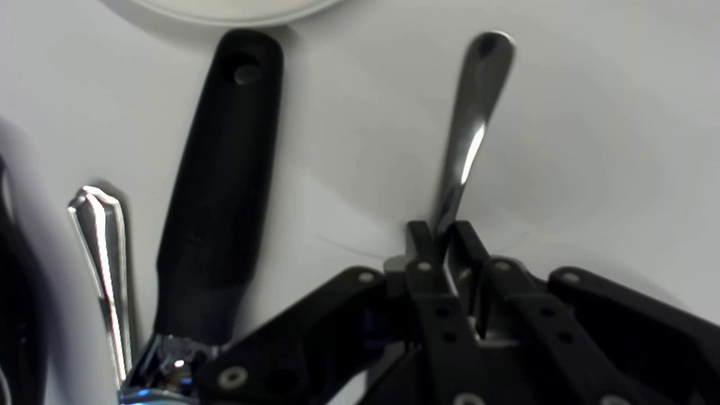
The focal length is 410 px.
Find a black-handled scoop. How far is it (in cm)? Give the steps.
Position in the image: (216, 214)
Edge pixels: (189, 337), (257, 32)
Apparent size = √((257 - 189)² + (337 - 32)²) = 312 px
True size ≈ 11.4 cm
Depth = focal length · true size / apparent size = 410 · 11.4 / 312 = 15.0 cm
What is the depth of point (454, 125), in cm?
17.0
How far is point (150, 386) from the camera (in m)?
0.147
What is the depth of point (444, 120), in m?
0.170
